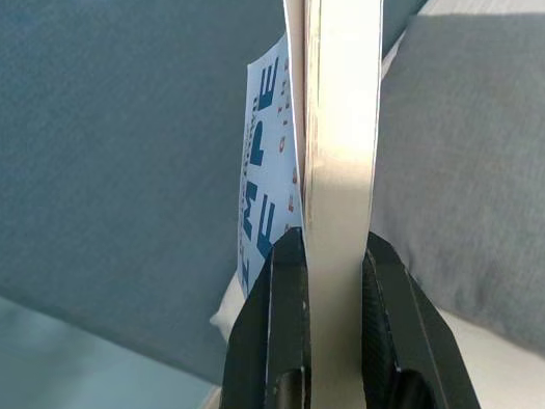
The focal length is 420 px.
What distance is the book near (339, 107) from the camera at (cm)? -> 8.1 centimeters
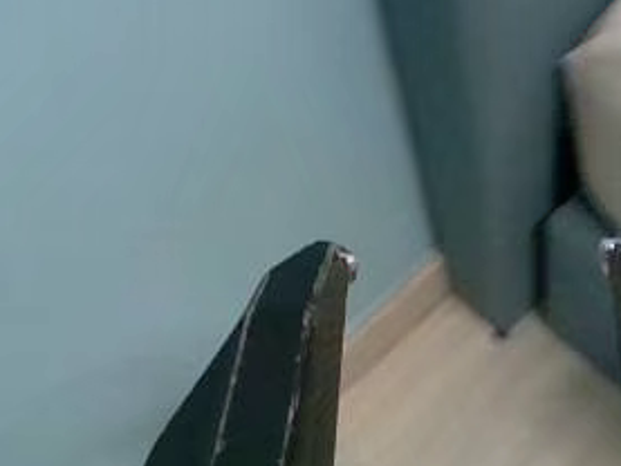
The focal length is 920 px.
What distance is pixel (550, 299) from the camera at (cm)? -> 84.9 centimeters
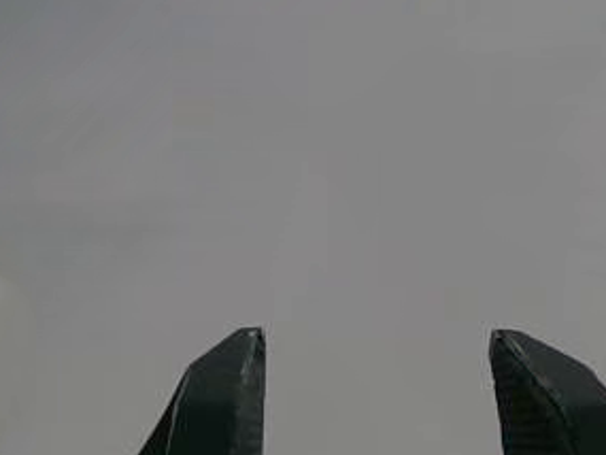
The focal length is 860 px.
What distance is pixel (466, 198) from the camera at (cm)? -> 51.3 centimeters
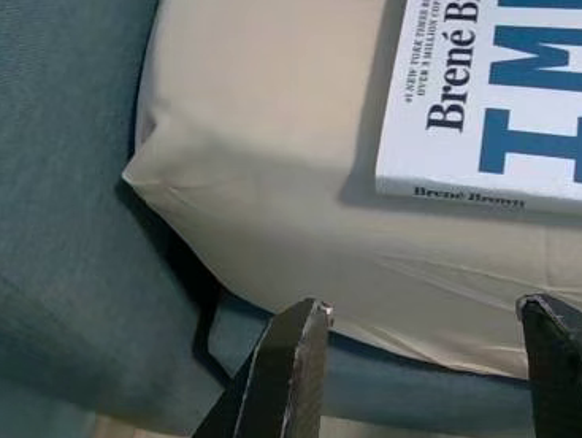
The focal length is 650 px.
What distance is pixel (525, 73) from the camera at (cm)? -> 21.9 centimeters
